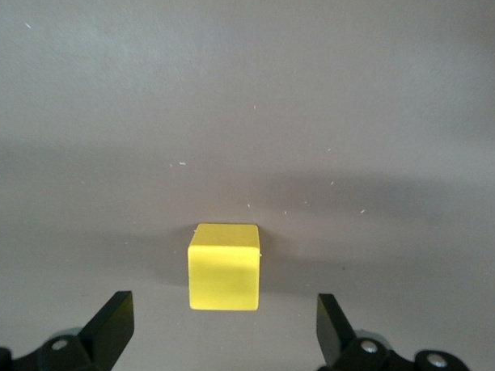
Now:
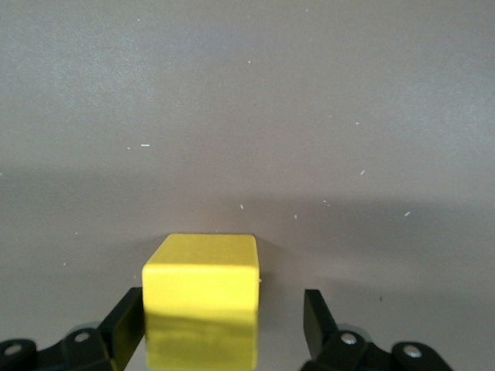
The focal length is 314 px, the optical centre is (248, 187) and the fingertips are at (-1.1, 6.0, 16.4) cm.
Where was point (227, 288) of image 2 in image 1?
[241, 260]
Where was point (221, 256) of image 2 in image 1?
[236, 240]
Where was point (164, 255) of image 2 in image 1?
[200, 239]
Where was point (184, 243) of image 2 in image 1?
[210, 231]
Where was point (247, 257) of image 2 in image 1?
[253, 241]
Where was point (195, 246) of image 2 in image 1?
[218, 233]
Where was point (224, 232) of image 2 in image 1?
[236, 222]
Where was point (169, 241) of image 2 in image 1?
[200, 229]
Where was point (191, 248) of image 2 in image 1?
[216, 234]
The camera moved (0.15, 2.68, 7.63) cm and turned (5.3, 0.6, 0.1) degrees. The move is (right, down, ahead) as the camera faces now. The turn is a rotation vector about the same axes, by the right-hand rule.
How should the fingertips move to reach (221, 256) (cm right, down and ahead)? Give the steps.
In image 1: (236, 240)
Lens distortion: small
With the camera's turn undone = (236, 240) rotated by (-5.3, -0.6, -0.1) degrees = (233, 270)
Disparity in y = 270 − 256 = 14 px
Pixels from centre = 270 − 187 = 83 px
Depth = (focal length × move down − pixels from centre × move ahead) / disparity = (314 × 2.68 − 83 × 7.63) / 14 = (841.52 − 633.29) / 14 = 208.23 / 14 = 14.9 cm
Right of the camera = (x − centre x) × depth / focal length = (221 − 248) × 14.9 / 314 = -1.3 cm
Down from the camera = (y − centre y) × depth / focal length = (256 − 187) × 14.9 / 314 = 3.3 cm
Offset = (right, down, depth) − fingertips = (-1.3, 3.3, 14.9) − (-1.1, 6.0, 16.4) = (-0.2, -2.7, -1.5) cm
Between the fingers? no
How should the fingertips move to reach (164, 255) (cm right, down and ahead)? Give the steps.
In image 1: (200, 239)
Lens distortion: small
With the camera's turn undone = (200, 239) rotated by (-5.3, -0.6, -0.1) degrees = (196, 270)
Disparity in x = 196 − 164 = 32 px
Pixels from centre = 196 − 248 = -52 px
Depth = (focal length × move right − pixels from centre × move ahead) / disparity = (314 × 0.15 − (-52) × 7.63) / 32 = (47.1 − (-396.76)) / 32 = 443.86 / 32 = 13.9 cm
Right of the camera = (x − centre x) × depth / focal length = (164 − 248) × 13.9 / 314 = -3.7 cm
Down from the camera = (y − centre y) × depth / focal length = (255 − 187) × 13.9 / 314 = 3.0 cm
Offset = (right, down, depth) − fingertips = (-3.7, 3.0, 13.9) − (-1.1, 6.0, 16.4) = (-2.6, -3.0, -2.5) cm
Between the fingers? no
